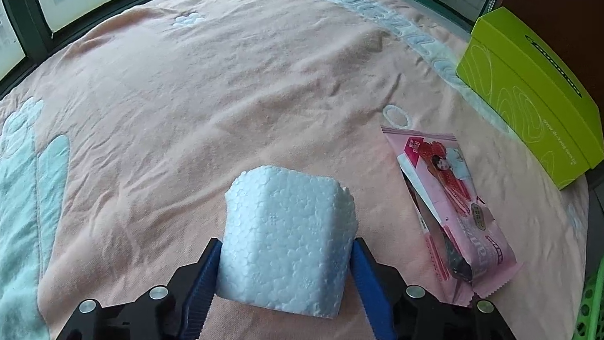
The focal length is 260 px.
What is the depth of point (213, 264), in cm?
10.2
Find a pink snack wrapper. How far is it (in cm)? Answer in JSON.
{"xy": [448, 211], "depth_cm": 12.2}
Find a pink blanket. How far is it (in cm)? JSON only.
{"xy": [202, 95], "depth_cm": 19.1}
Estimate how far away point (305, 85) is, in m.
0.202
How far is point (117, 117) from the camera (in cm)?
17.8
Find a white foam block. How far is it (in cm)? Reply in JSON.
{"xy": [290, 241], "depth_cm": 10.2}
